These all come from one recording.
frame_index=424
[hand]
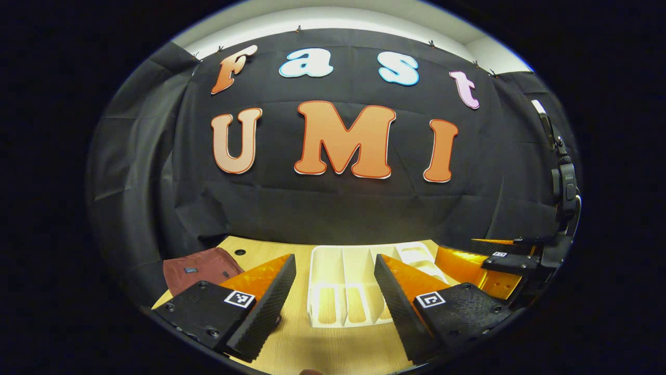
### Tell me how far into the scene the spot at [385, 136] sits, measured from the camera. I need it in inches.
Approximately 9.2 inches.

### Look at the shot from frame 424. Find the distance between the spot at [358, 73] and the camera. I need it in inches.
8.3 inches from the camera.

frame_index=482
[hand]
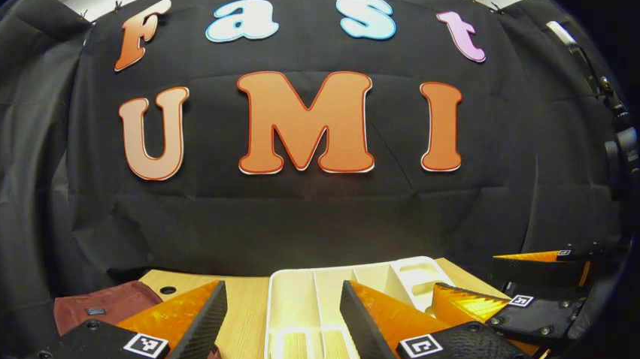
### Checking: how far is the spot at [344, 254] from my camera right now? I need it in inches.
That's 12.2 inches.

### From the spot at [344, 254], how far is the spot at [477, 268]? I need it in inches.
~10.1 inches

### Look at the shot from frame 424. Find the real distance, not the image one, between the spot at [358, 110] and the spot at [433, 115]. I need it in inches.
5.3 inches or so.

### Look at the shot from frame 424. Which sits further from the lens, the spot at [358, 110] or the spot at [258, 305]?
The spot at [358, 110], it's more distant.

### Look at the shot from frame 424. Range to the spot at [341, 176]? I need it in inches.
The spot at [341, 176] sits about 10.4 inches away.

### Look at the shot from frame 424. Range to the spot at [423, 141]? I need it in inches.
9.3 inches or so.

